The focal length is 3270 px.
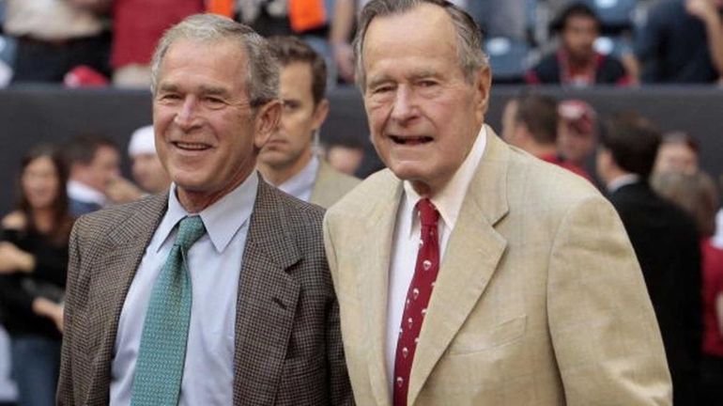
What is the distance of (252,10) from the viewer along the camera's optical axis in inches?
770

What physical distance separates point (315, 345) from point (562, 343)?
89 centimetres

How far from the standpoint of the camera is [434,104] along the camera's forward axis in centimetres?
716

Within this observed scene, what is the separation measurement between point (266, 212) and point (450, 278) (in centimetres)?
83

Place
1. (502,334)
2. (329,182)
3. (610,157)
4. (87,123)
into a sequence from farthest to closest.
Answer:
1. (87,123)
2. (610,157)
3. (329,182)
4. (502,334)

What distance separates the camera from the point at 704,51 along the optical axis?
67.3 ft

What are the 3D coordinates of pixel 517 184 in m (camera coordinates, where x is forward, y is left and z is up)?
(7.32, -0.35, 0.04)

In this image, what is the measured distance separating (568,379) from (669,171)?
8624mm

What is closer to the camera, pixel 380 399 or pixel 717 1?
pixel 380 399

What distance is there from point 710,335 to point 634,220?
182 centimetres

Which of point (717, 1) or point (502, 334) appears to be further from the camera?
point (717, 1)

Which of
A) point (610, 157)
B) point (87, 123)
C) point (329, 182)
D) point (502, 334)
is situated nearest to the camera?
point (502, 334)

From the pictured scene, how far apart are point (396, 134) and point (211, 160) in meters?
0.59

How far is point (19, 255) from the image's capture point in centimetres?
1534

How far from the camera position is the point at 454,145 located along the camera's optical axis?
7.23 meters

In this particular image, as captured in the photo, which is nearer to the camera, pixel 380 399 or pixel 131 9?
pixel 380 399

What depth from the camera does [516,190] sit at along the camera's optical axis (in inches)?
287

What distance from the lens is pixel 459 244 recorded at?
725 centimetres

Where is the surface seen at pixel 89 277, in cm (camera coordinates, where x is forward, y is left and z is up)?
(798, 66, -18)

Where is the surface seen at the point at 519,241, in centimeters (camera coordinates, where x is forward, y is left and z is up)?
(715, -35, -8)

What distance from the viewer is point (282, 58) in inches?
429

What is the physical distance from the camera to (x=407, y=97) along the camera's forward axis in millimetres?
7160

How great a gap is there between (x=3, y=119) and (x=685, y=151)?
14.0ft
